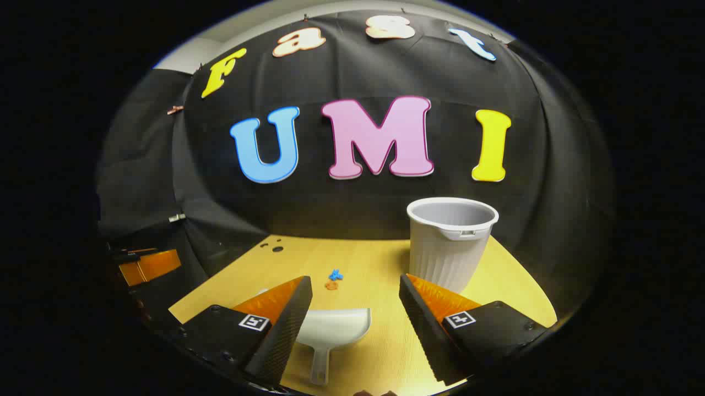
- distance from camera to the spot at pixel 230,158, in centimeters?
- 67.8 cm
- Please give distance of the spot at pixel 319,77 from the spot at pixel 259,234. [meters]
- 0.884 m
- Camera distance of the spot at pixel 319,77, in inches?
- 19.3 in
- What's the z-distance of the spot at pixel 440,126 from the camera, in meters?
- 0.498 m
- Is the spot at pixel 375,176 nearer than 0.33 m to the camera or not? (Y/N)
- N
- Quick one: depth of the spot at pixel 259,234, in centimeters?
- 83.6 cm
